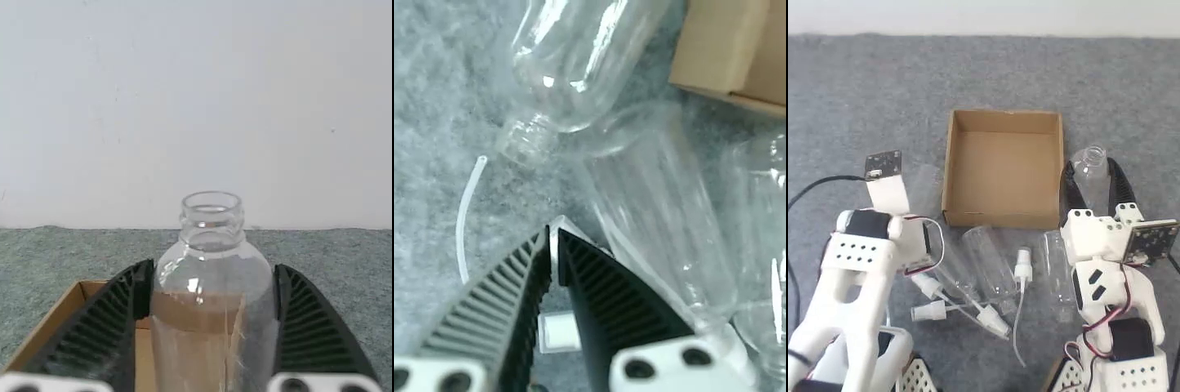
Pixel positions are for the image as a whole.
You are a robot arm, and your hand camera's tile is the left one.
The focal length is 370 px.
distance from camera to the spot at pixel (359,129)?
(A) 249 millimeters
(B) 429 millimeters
B
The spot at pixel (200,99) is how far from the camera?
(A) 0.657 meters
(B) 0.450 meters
B
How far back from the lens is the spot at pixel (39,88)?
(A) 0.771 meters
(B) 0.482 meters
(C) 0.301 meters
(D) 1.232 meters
B
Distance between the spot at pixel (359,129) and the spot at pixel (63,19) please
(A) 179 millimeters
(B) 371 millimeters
B
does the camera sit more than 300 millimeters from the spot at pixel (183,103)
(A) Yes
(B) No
A
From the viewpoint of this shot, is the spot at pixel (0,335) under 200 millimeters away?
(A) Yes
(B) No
B
